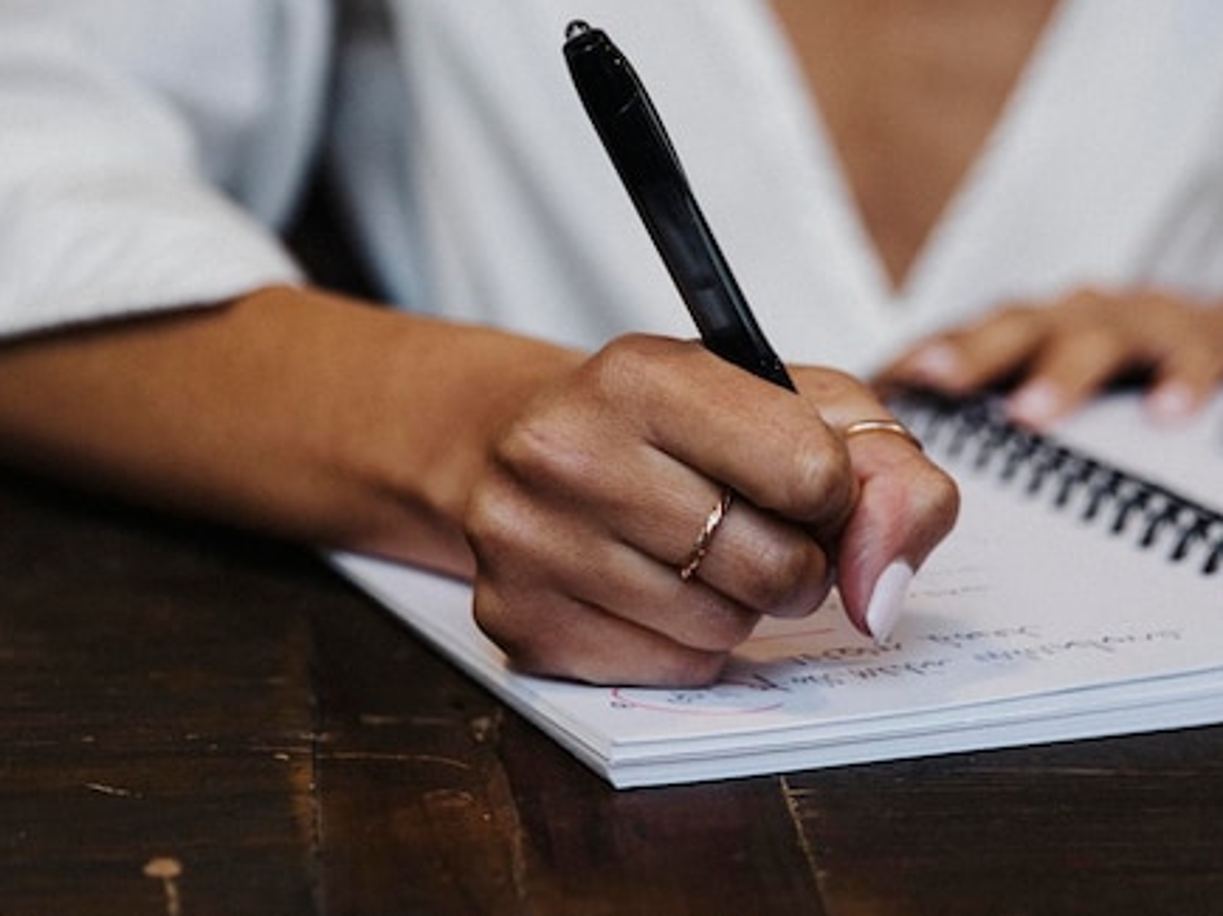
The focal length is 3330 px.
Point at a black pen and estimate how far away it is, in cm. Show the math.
Pixel: (666, 201)
Endpoints: (573, 23), (784, 387)
Size in the image = √((784 − 573)² + (387 − 23)²) = 421 px
Physical size ≈ 8.4 cm
Distance from the camera = focal length × physical size ÷ size in the image = 3330 × 8.4 ÷ 421 = 66.4 cm
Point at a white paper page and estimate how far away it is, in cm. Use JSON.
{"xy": [948, 658], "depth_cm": 70.7}
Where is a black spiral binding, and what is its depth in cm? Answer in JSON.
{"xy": [1139, 505], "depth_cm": 79.5}
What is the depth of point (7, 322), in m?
0.878
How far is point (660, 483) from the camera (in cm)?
68.1
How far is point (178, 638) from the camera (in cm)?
76.2
